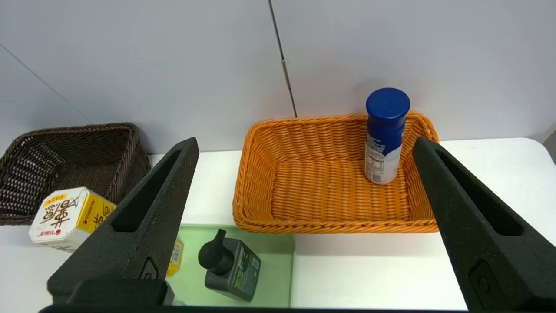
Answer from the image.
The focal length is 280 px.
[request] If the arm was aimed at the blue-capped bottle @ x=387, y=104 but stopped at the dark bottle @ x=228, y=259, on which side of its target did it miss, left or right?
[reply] Left
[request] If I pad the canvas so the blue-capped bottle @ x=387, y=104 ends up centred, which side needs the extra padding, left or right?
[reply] Right
